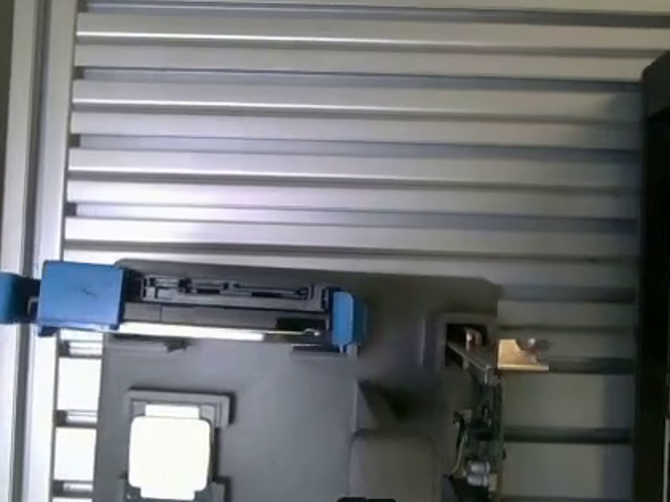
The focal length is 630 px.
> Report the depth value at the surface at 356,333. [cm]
19.3 cm
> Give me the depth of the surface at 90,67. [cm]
37.0 cm
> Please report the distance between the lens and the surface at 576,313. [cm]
35.9 cm
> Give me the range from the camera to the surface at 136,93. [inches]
14.4 in
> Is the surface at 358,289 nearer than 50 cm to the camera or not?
Yes
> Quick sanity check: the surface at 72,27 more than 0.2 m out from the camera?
Yes
